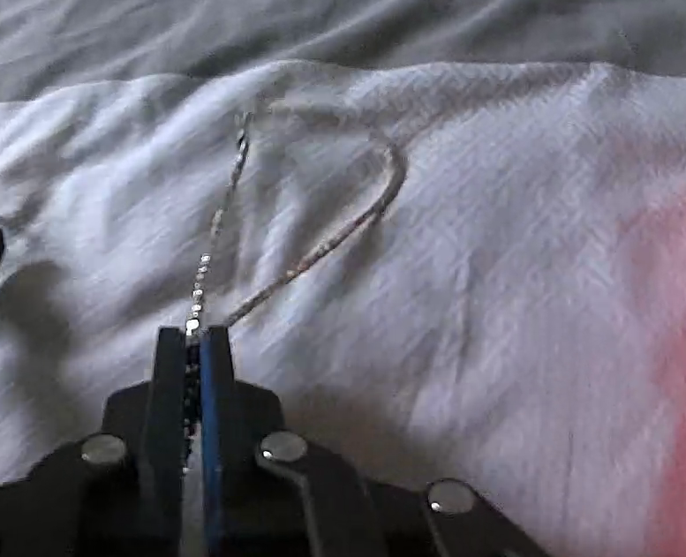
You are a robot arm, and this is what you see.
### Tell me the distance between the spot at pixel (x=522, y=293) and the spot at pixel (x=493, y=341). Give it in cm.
About 1.6 cm

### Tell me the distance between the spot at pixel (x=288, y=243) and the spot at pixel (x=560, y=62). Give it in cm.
About 12.2 cm

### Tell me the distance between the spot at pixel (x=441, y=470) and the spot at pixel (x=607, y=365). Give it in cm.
About 5.2 cm

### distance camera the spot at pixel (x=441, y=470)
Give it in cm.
About 12.5 cm

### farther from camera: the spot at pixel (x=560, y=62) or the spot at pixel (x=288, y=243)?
The spot at pixel (x=560, y=62)

